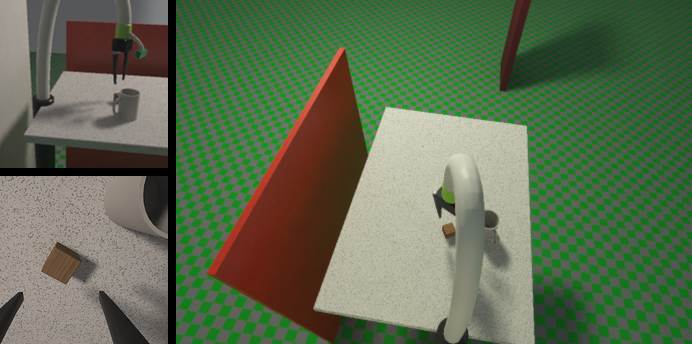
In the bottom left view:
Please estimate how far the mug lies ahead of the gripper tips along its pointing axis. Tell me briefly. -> About 6.8 cm, forward only.
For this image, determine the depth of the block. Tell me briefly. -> That's 18.1 cm.
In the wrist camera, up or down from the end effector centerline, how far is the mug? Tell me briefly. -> Around 8.2 cm up, I think.
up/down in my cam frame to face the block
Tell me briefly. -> Nudge it up.
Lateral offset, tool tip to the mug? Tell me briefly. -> Roughly 12.1 cm to the right for the mug.
